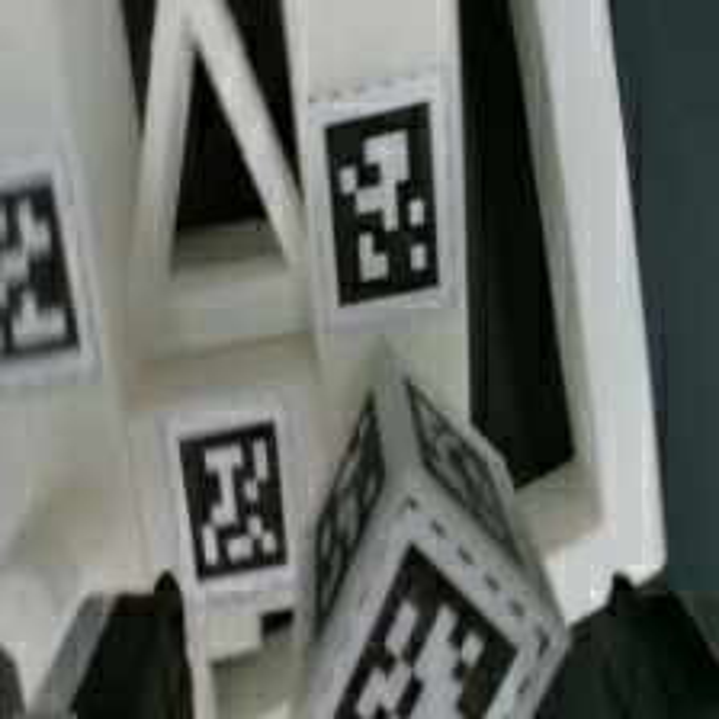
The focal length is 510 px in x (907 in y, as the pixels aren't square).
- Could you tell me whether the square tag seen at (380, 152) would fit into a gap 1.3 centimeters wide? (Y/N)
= N
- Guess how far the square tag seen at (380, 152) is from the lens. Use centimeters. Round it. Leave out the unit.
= 9
